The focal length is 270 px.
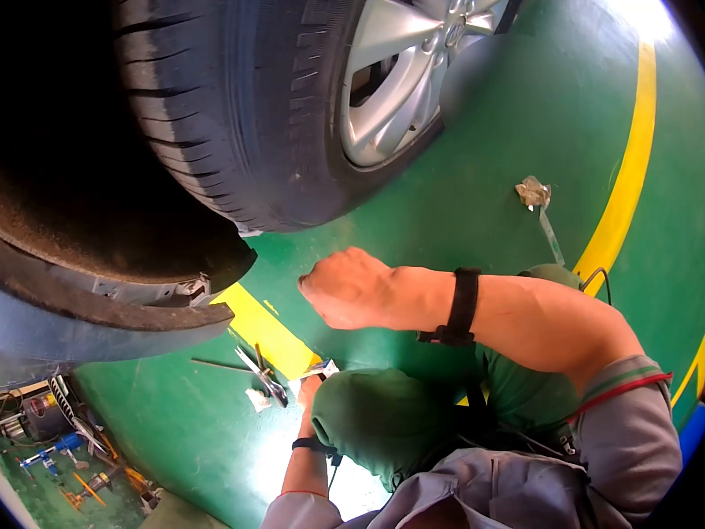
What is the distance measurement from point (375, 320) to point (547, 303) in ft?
0.531

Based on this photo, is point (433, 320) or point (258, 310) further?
point (258, 310)

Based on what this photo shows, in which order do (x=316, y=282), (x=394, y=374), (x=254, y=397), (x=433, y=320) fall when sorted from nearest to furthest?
1. (x=433, y=320)
2. (x=316, y=282)
3. (x=394, y=374)
4. (x=254, y=397)

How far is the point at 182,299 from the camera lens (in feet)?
0.863

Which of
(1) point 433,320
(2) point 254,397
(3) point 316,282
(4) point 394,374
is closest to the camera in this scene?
(1) point 433,320

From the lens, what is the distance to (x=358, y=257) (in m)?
0.295

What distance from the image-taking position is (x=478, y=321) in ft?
0.688

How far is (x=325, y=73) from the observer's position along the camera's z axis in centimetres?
12.0

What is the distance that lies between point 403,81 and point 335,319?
0.270 metres

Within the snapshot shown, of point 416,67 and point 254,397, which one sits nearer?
point 416,67

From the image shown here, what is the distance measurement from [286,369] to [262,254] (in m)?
0.321

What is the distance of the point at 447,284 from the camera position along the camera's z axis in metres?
0.232

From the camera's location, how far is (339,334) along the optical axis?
0.662 meters

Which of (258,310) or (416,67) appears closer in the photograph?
(416,67)

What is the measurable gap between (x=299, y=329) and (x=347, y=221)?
0.975 ft

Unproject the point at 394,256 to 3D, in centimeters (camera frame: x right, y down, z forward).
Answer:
(9.3, -1.8, 60.5)

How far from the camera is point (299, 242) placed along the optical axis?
65.1 centimetres

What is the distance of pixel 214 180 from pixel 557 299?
10.88 inches

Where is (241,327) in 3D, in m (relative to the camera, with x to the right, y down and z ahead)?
(-0.306, 0.178, 0.693)

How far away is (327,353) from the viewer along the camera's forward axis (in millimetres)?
665

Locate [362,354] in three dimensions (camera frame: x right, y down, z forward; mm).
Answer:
(28, 223, 648)

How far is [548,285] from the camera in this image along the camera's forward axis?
19.4cm

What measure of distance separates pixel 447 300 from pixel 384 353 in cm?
44.6
